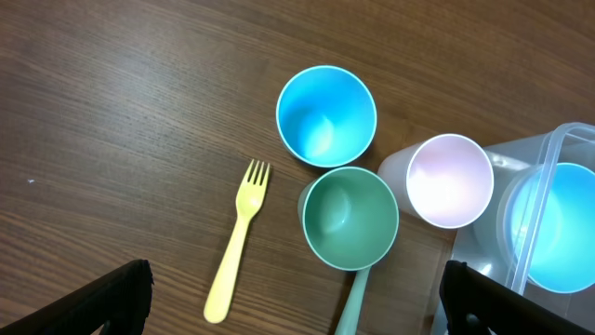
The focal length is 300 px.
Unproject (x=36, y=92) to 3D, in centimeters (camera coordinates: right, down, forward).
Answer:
(-24.0, -6.9, 27.4)

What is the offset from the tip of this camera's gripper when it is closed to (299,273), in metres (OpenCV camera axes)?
(0.003, 0.072, 0.209)

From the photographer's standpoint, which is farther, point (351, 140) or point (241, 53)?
point (241, 53)

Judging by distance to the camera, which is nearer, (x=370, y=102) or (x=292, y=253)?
(x=370, y=102)

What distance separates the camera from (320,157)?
0.304 m

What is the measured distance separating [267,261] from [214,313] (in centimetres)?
6.9

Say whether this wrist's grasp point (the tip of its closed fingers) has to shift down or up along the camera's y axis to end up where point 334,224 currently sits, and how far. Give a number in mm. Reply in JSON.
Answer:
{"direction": "down", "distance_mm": 24}

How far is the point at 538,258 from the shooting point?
315mm

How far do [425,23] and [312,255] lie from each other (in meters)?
0.282

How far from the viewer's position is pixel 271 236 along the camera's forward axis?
0.301 m

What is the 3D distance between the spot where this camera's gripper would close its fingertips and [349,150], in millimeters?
174

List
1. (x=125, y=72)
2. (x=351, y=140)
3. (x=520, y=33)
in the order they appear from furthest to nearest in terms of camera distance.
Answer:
(x=520, y=33) > (x=125, y=72) > (x=351, y=140)

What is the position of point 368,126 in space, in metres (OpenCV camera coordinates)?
(0.055, -0.033, 0.237)

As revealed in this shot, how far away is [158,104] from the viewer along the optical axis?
0.289 meters

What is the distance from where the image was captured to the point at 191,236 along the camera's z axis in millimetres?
289

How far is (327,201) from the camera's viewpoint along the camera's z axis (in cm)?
30.7

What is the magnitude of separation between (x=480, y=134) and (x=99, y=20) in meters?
0.412

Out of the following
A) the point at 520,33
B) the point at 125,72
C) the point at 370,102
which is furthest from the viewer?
the point at 520,33

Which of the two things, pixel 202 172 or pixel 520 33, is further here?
pixel 520 33

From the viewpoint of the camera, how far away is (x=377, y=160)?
0.321m

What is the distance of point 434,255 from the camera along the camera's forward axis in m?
0.327

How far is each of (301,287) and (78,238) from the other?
215mm

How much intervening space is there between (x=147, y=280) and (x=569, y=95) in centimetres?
47.6

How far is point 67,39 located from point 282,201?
0.253 m

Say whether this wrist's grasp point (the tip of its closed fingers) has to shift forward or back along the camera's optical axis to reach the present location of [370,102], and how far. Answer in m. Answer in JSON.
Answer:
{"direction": "forward", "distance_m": 0.136}

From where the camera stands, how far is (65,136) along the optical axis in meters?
0.276

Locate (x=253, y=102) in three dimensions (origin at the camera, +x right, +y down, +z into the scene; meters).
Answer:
(-0.045, -0.065, 0.303)
